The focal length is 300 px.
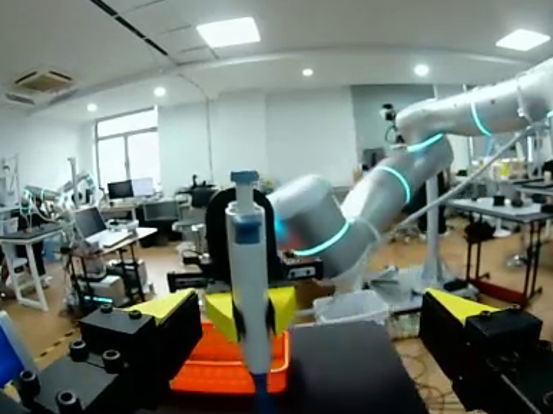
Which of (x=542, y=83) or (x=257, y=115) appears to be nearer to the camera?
(x=542, y=83)

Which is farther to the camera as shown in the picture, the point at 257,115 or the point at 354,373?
the point at 257,115

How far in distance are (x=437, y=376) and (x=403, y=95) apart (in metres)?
5.118

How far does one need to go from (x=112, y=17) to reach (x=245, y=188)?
9.494 feet

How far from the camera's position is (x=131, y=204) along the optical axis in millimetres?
5214

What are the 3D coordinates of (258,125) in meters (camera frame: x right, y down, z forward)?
(-0.325, -1.413, 5.166)

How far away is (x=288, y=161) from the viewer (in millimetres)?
5251

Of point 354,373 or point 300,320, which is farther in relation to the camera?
point 300,320

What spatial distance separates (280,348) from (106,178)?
595.3 centimetres

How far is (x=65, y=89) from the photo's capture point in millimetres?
3504

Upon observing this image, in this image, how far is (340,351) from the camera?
61.5cm

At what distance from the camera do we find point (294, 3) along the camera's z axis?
2352mm

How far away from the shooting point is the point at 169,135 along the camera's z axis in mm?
5193

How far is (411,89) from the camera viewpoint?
5.092 m

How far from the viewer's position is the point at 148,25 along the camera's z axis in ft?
7.802

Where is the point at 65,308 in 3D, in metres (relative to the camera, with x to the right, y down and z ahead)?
(-2.135, 1.050, 2.390)

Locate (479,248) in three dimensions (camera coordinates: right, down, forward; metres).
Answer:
(1.796, 0.412, 2.278)

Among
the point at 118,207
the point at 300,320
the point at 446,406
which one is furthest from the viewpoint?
the point at 118,207

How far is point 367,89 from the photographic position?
5.110 m

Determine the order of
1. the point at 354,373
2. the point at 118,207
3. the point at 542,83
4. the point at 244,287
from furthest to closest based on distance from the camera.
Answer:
the point at 118,207 → the point at 354,373 → the point at 542,83 → the point at 244,287

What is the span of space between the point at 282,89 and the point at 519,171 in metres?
4.232

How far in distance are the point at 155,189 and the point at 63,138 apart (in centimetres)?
224.9

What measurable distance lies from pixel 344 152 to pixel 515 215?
12.585 ft
